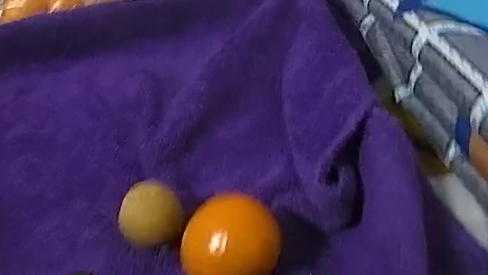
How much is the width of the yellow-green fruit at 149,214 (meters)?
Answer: about 0.025 m
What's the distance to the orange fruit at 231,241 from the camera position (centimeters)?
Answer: about 15.8 cm
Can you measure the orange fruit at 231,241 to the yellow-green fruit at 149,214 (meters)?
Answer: about 0.038 m
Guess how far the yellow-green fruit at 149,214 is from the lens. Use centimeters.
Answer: about 18.3 cm
